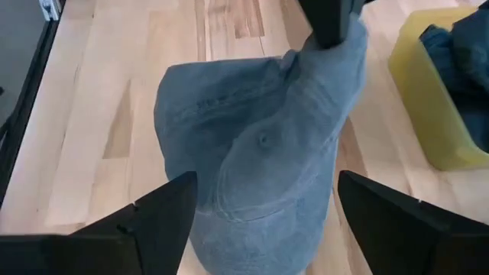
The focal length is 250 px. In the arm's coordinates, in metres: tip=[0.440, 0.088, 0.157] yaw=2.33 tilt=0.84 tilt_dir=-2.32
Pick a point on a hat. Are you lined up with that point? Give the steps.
Hat: at (260, 160)
Going straight down, the gripper lands at: (272, 192)
Gap right in the image ≈ -0.006 m
Gap up in the image ≈ 0.014 m
Image right, in the arm's axes = (cos(yaw), sin(yaw)) = (cos(2.33), sin(2.33)) = (-0.688, 0.725)
Image up, in the arm's axes = (-sin(yaw), cos(yaw)) = (-0.725, -0.688)
Move = gap right × image right + gap up × image up = -0.006 × (-0.688, 0.725) + 0.014 × (-0.725, -0.688) = (-0.006, -0.014) m
New position = tip + move = (0.440, 0.088) + (-0.006, -0.014) = (0.434, 0.074) m
Distance to move = √((-0.006)² + (-0.014)²) = 0.015 m
Lined up (within 0.02 m)? 0.015 < 0.02, so yes
